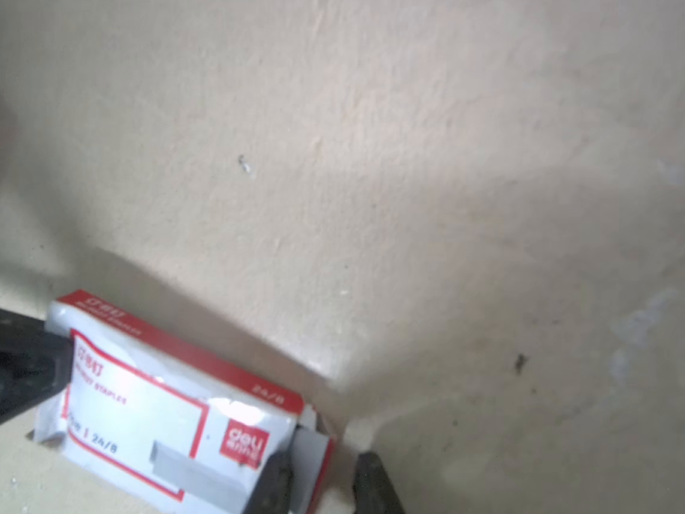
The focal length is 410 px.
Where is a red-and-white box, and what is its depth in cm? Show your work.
Pixel: (165, 420)
Edge pixels: (140, 496), (209, 352)
Apparent size = √((209 - 140)² + (496 - 352)²) = 160 px
True size ≈ 3.9 cm
Distance = focal length · true size / apparent size = 410 · 3.9 / 160 = 10.0 cm
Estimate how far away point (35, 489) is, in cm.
13.9
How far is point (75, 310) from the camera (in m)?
0.105
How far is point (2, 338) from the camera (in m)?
0.093
